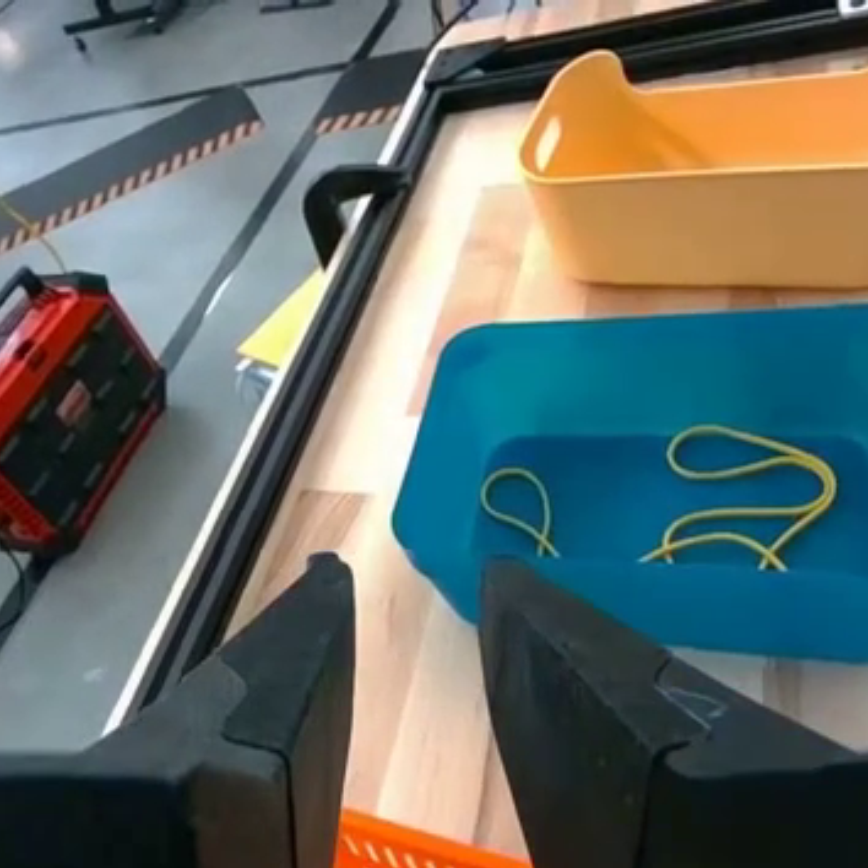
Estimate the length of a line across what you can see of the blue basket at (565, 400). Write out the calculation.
Real size ≈ 13.3 cm
Edge pixels: (684, 317), (684, 643)
Apparent size = 643 - 317 = 326 px
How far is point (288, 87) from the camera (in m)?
3.035
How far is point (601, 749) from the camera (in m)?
0.067
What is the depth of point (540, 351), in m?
0.361
